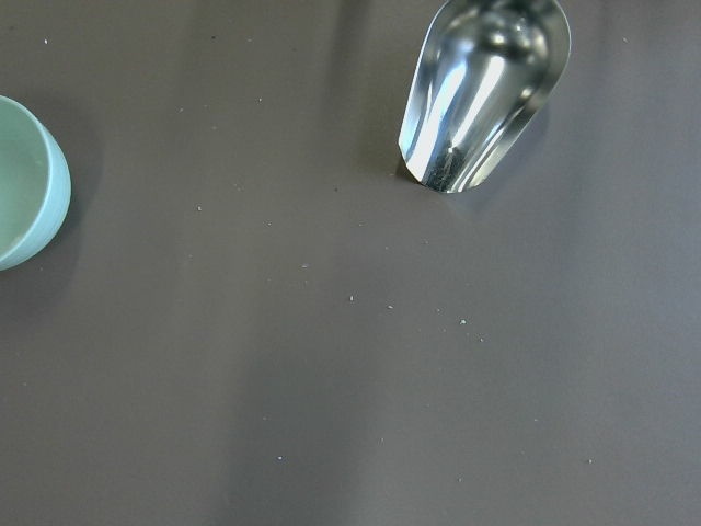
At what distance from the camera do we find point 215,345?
373mm

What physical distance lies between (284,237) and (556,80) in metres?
0.219

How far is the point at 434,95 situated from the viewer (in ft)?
1.183

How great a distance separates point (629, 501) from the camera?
0.326 metres

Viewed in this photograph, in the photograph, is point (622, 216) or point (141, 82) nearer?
point (622, 216)

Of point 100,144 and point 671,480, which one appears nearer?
point 671,480

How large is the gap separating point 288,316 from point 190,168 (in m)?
0.142

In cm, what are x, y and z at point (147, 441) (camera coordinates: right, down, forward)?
(-14.8, 13.0, 36.7)

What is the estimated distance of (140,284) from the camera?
38.7 centimetres

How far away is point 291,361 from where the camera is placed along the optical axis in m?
0.365

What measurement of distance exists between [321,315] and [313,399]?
60 millimetres

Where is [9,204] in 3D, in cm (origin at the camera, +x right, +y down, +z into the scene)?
(-27.7, -4.6, 40.8)

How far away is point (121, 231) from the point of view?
397 mm

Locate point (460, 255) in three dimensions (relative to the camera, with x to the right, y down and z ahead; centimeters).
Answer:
(7.8, -0.4, 36.4)

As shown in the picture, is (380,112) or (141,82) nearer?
(380,112)

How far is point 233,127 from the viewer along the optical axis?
40.0 centimetres

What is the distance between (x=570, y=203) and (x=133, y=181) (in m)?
0.333

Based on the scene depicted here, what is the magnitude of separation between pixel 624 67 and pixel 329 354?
303 millimetres

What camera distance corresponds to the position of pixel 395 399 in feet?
1.157

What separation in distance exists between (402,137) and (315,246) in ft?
0.330

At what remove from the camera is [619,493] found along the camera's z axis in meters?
0.328
